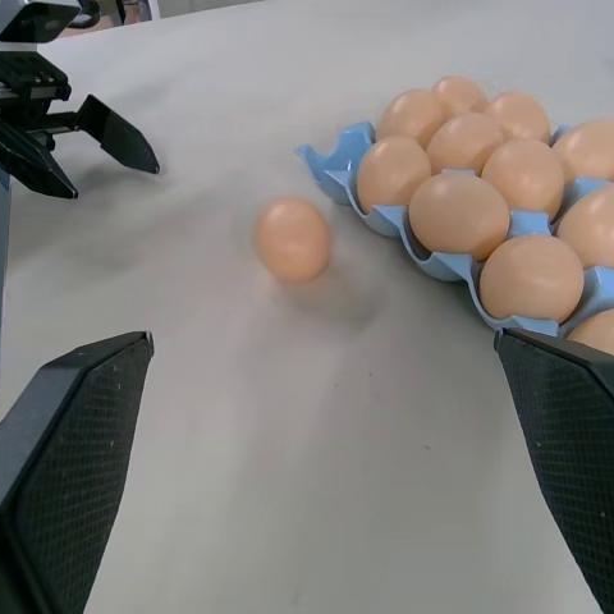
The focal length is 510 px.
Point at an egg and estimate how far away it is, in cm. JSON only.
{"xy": [294, 239], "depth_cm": 25.4}
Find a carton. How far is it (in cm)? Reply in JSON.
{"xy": [335, 160], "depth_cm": 32.0}
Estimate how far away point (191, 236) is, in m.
0.309
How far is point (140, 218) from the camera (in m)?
0.328
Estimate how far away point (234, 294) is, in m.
0.266
